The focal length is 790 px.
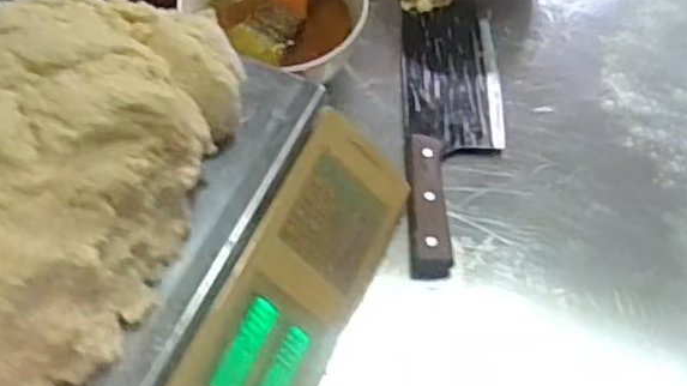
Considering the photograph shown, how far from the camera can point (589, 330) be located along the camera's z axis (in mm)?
577

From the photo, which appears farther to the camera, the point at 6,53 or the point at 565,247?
the point at 565,247

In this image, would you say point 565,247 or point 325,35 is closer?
point 565,247

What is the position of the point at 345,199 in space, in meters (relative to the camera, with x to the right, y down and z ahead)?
(0.002, 0.005, 0.570)

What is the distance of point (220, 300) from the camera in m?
0.495

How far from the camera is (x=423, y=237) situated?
59.9 cm

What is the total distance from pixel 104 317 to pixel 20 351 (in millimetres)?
46

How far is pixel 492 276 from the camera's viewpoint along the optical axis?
601mm

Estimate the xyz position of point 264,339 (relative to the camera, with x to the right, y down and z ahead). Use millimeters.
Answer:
(-50, 94, 517)

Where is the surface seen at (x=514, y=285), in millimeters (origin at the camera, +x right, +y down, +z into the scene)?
(130, 71, 598)

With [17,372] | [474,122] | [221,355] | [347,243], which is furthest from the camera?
[474,122]

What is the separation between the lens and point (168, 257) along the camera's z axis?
47.7 centimetres

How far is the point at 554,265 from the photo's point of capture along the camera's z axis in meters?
0.610

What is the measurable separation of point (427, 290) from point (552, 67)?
259mm

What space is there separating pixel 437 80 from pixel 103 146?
0.348m

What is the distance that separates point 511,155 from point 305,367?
25.3cm

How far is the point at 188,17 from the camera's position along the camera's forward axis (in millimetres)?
509

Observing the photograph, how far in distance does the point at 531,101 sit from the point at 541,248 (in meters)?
0.148

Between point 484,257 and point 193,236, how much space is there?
23.3 cm

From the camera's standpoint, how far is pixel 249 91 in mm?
553

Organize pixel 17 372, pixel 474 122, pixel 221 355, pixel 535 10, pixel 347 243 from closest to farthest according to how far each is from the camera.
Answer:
pixel 17 372, pixel 221 355, pixel 347 243, pixel 474 122, pixel 535 10

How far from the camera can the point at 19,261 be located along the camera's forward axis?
0.398 metres
